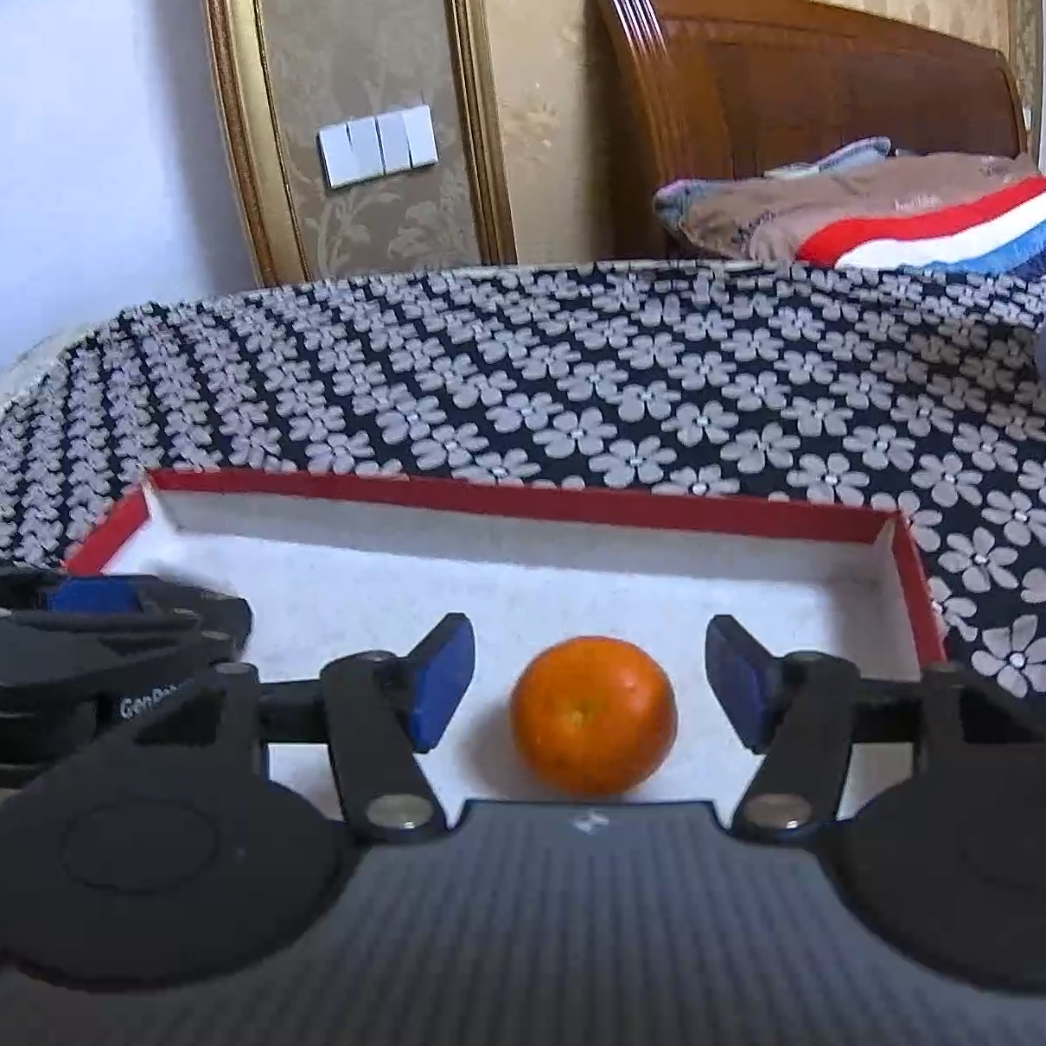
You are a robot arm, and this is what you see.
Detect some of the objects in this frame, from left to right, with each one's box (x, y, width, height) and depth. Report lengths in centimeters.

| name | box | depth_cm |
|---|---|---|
| white box | [68, 469, 875, 354] | 24.5 |
| white light switch | [318, 123, 43, 65] | 80.9 |
| white light switch | [348, 117, 37, 63] | 81.5 |
| white light switch | [377, 112, 34, 62] | 83.4 |
| white light switch | [402, 105, 35, 63] | 85.2 |
| orange fruit | [511, 636, 166, 161] | 15.4 |

